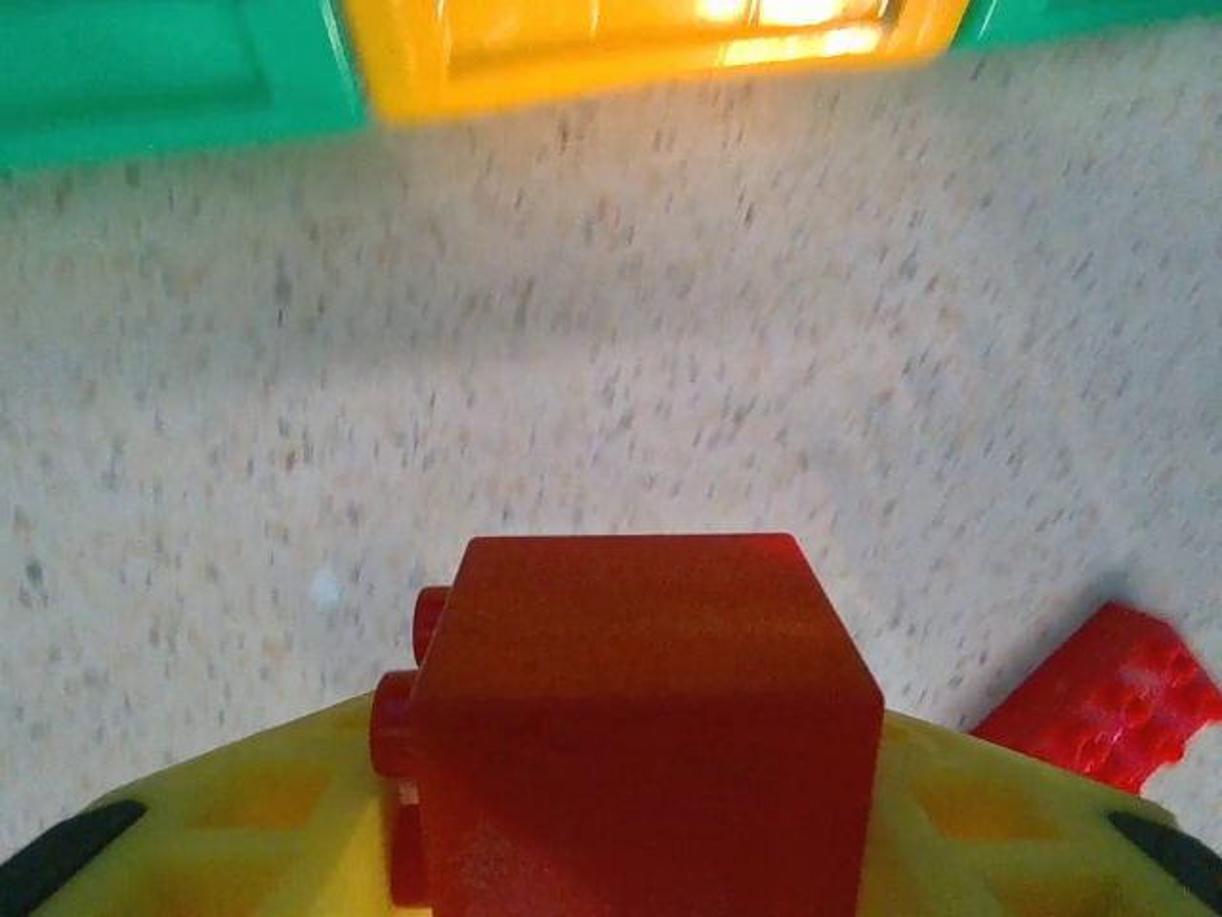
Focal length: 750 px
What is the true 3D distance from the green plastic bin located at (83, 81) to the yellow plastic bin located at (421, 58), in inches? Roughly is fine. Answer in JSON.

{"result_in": 2}

